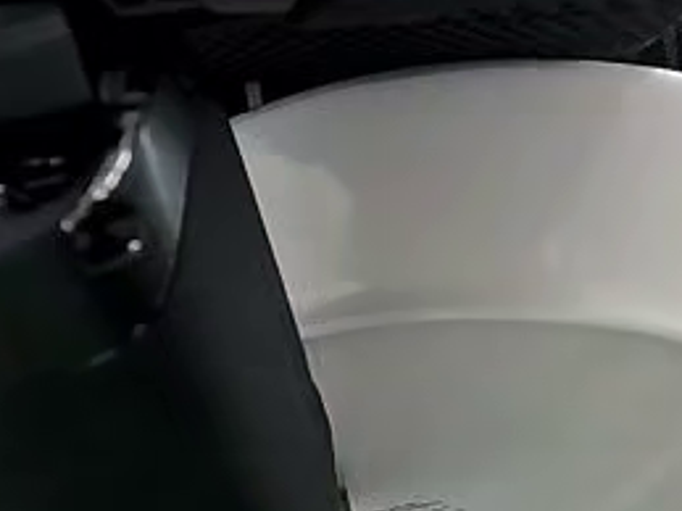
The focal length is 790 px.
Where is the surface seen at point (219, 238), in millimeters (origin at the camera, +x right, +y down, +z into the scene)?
(-10, -1, 66)

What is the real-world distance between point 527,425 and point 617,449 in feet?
0.046

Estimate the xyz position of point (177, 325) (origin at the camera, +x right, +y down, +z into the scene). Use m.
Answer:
(-0.013, 0.005, 0.061)

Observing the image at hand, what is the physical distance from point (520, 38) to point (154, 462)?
5.8 cm

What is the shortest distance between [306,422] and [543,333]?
3.4 centimetres

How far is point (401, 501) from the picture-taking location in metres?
0.127

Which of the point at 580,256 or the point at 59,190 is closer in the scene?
the point at 59,190

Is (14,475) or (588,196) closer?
(14,475)

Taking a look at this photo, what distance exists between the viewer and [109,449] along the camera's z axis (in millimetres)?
62

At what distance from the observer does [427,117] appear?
0.319 ft

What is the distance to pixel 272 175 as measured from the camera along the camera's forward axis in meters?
0.098

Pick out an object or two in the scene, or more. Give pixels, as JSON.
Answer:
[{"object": "white bowl", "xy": [643, 401]}]

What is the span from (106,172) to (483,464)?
0.080m

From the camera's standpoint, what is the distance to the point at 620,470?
0.116 meters

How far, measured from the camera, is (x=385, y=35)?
0.271 feet

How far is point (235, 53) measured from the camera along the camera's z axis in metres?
0.076

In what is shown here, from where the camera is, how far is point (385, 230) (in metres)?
0.099

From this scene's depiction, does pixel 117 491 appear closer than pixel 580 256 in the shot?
Yes
